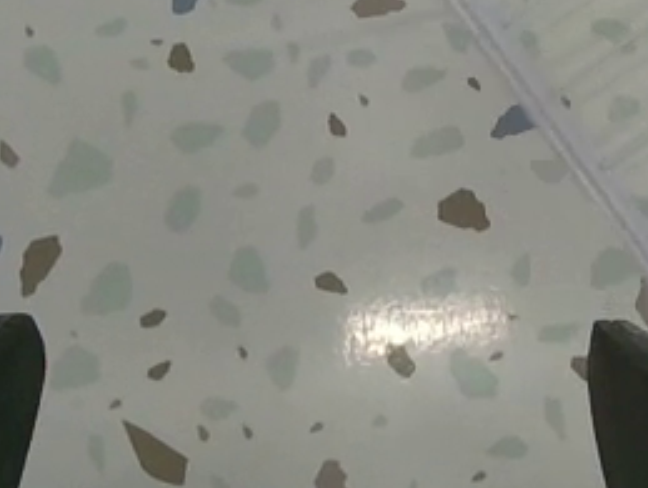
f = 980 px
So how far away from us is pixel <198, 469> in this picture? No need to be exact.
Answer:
0.37 m
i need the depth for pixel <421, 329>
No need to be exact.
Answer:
0.36 m
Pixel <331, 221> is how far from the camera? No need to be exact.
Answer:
0.37 m
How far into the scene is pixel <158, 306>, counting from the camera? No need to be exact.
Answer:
0.38 m
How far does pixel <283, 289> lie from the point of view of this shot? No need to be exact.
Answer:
0.37 m
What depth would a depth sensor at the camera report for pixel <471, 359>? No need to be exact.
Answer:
0.35 m
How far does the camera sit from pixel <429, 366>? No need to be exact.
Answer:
0.35 m
